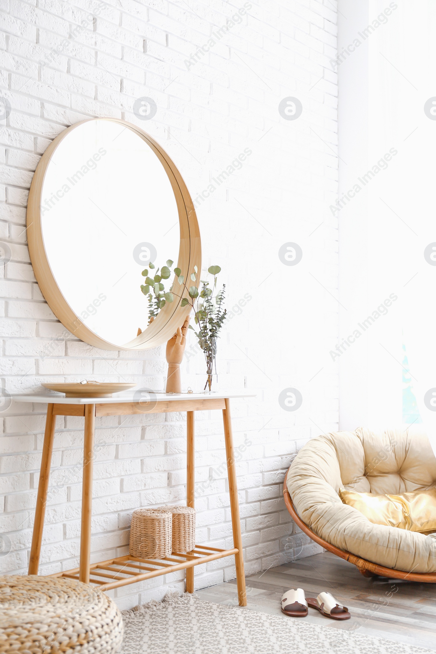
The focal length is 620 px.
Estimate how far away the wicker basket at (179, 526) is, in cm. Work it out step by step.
Endpoints: (176, 505), (176, 552)
True span ~ 16.2 cm
Span in the image = 552 - 505 = 47 px
Depth = focal length * true span / span in the image = 620 * 16.2 / 47 = 213.7 cm
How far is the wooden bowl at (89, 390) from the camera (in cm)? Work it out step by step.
Endpoints: (41, 384), (136, 384)
True span ~ 27.3 cm
Span in the image = 136 - 41 = 95 px
Depth = focal length * true span / span in the image = 620 * 27.3 / 95 = 178.2 cm
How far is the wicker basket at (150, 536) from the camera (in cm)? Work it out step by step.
Endpoints: (150, 509), (150, 558)
True span ~ 16.5 cm
Span in the image = 558 - 509 = 49 px
Depth = focal length * true span / span in the image = 620 * 16.5 / 49 = 208.8 cm
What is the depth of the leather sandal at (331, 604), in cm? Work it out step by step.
Endpoints: (307, 597), (344, 619)
True span ~ 14.7 cm
Span in the image = sqrt((344 - 307)**2 + (619 - 597)**2) = 43 px
Depth = focal length * true span / span in the image = 620 * 14.7 / 43 = 212.0 cm
